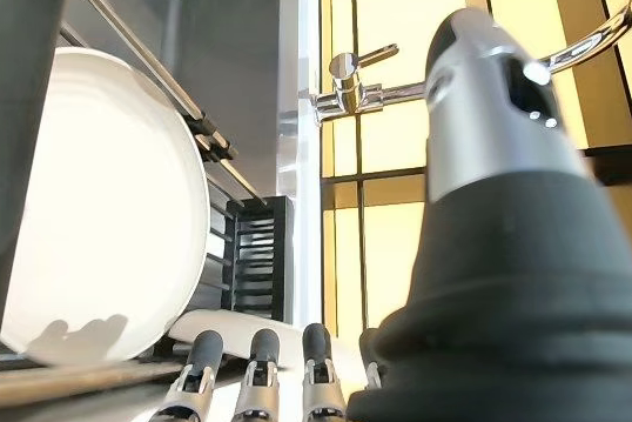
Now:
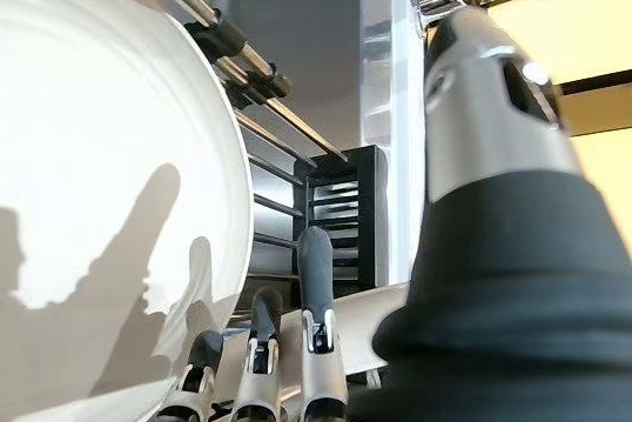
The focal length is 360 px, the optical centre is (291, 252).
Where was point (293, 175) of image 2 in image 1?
[225, 211]
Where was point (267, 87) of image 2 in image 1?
[222, 153]
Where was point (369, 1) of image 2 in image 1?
[284, 100]
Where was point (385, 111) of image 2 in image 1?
[294, 171]
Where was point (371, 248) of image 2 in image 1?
[282, 265]
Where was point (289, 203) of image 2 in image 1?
[222, 231]
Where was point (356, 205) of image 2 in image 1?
[272, 235]
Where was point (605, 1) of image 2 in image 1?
[427, 121]
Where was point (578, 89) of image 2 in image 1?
[411, 173]
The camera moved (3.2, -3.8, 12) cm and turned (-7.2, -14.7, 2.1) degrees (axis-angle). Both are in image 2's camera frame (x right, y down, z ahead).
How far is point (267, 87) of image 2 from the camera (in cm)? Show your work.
In image 1: (222, 153)
Lens distortion: small
Corrected for the turn = (222, 153) rotated by (7.2, 14.7, -2.1) degrees = (310, 105)
Disparity in x = 310 - 267 = 43 px
Pixels from centre = 310 - 291 = 19 px
Depth = (focal length * move right - pixels from centre * move ahead) / disparity = (360 * 3.2 - 19 * 12) / 43 = (1152 - 228) / 43 = 924 / 43 = 21.5 cm
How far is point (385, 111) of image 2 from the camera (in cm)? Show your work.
In image 1: (294, 171)
Lens distortion: small
Corrected for the turn = (294, 171) rotated by (7.2, 14.7, -2.1) degrees = (387, 116)
Disparity in y = 116 - 111 = 5 px, too small to triangulate
Estimated depth: about 36.4 cm
